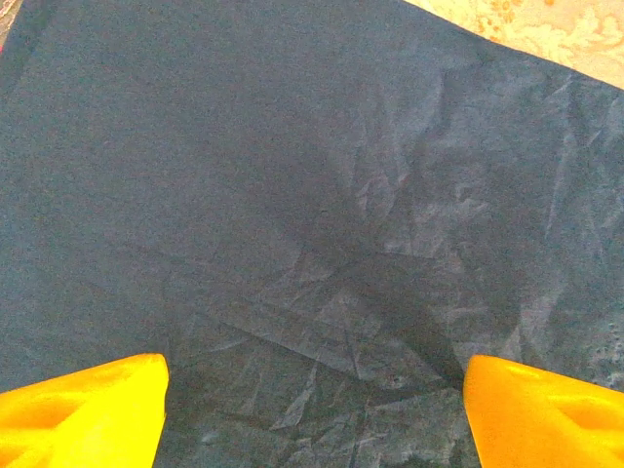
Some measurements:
<question>gripper axis vs the dark blue napkin at (x=312, y=195): inside 20 millimetres?</question>
<answer>no</answer>
<question>After a 10 millimetres push forward along its pointing axis, is the end effector still shy of the dark blue napkin at (x=312, y=195)?</question>
<answer>yes</answer>
